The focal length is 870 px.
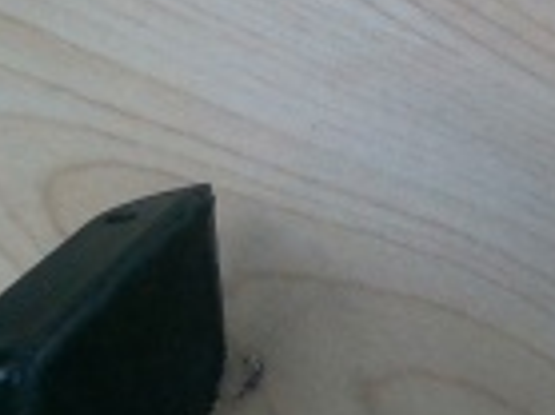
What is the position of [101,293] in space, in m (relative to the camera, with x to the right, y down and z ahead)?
(-0.013, 0.007, 0.073)

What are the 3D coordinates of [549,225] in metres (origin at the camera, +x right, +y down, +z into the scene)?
(0.034, 0.002, 0.104)

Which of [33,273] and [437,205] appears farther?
[437,205]

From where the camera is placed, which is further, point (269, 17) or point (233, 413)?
point (269, 17)

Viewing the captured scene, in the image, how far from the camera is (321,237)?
0.11 m

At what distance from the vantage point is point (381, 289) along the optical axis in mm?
105

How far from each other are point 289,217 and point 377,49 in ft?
0.09

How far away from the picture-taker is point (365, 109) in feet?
0.39

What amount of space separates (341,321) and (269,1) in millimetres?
51

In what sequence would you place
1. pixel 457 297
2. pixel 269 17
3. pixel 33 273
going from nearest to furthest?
pixel 33 273 < pixel 457 297 < pixel 269 17

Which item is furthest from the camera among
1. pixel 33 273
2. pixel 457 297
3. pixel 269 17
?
pixel 269 17

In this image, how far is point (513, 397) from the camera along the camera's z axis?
9.6cm

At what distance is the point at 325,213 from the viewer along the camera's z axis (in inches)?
4.41

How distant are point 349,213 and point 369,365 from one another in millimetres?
20

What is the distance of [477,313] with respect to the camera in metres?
0.10

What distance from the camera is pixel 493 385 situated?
0.10m

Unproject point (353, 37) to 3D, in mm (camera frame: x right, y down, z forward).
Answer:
(11, -24, 124)

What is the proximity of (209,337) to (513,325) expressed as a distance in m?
0.03

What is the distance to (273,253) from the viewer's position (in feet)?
0.36

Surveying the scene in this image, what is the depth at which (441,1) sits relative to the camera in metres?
0.12
